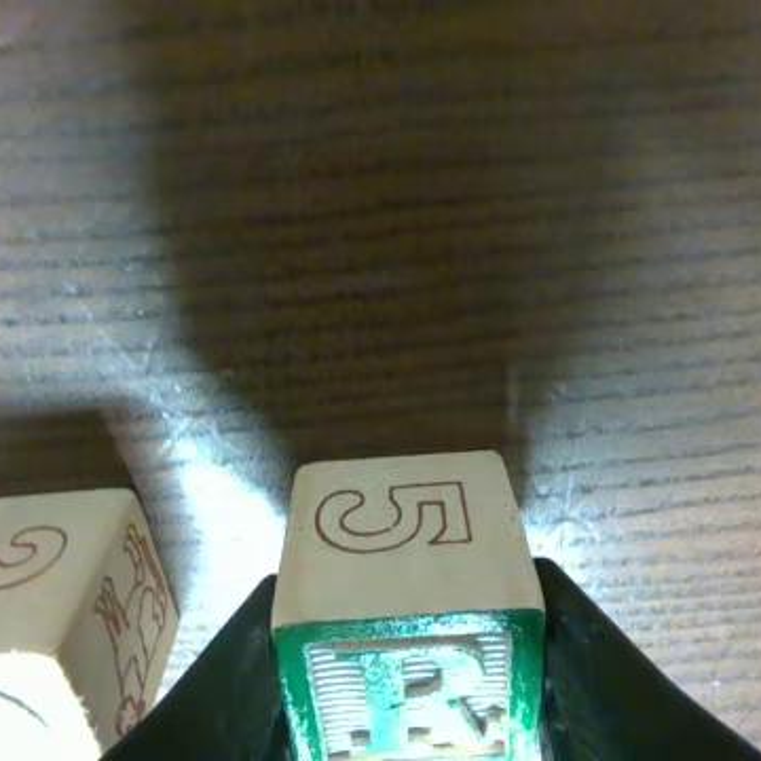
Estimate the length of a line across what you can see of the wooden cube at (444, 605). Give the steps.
Actual size ≈ 3.0 cm
Edge pixels: (273, 605), (542, 605)
Apparent size = 542 - 273 = 269 px
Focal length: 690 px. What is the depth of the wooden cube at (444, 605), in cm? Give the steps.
Distance = focal length × actual size / apparent size = 690 × 3.0 / 269 = 7.7 cm
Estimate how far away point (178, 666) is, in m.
0.119
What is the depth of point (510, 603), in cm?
7.5
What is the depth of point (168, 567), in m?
0.108
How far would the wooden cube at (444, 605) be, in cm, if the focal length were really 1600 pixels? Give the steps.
Distance = focal length × actual size / apparent size = 1600 × 3.0 / 269 = 17.8 cm
